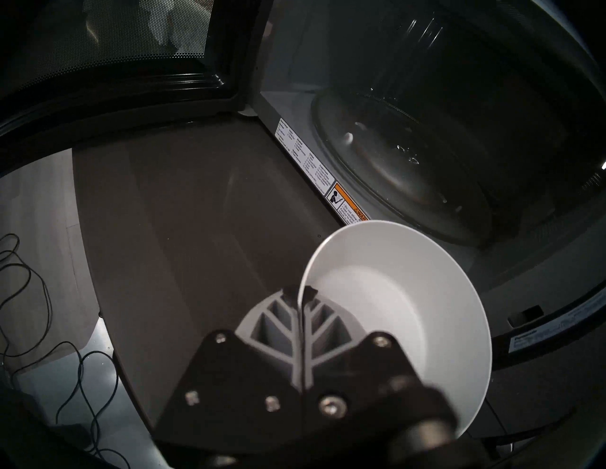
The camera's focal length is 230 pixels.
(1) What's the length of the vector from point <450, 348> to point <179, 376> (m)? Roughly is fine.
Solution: about 0.18 meters
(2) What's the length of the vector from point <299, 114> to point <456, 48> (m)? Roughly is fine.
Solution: about 0.36 meters
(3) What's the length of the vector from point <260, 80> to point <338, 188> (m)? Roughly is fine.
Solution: about 0.19 meters
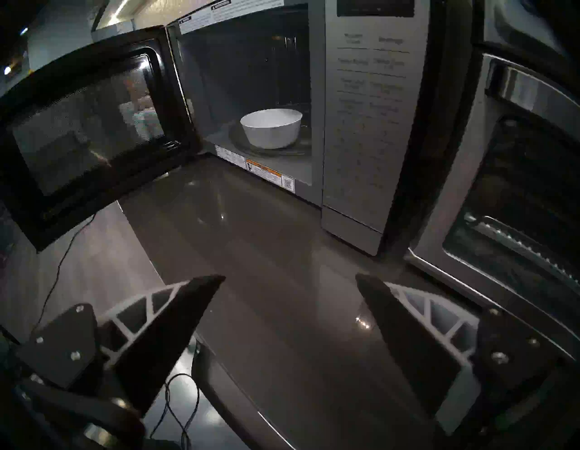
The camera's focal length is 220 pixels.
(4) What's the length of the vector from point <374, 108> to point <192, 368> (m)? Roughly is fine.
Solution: about 1.12 meters
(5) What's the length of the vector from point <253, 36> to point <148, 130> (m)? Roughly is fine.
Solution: about 0.35 meters
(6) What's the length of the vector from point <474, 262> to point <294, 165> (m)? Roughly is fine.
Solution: about 0.29 meters
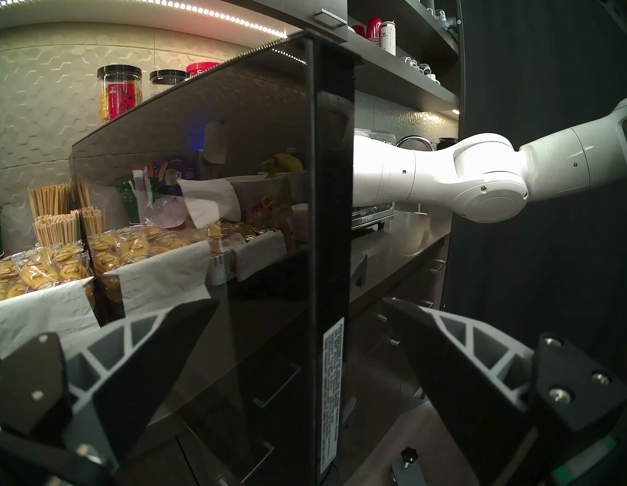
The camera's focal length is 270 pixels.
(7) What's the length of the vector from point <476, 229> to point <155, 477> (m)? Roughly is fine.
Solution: about 1.02 meters
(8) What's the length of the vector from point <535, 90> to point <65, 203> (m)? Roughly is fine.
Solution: about 1.26 meters
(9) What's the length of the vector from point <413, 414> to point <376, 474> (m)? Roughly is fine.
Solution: about 0.34 meters
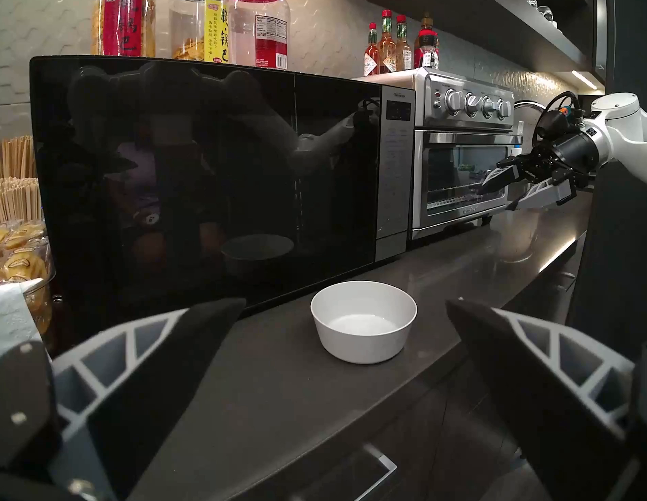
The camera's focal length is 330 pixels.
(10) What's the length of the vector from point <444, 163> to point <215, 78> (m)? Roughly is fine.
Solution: about 0.46 meters
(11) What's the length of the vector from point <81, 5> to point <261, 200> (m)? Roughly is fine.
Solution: about 0.54 meters
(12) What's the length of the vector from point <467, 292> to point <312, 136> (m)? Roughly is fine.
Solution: about 0.33 meters
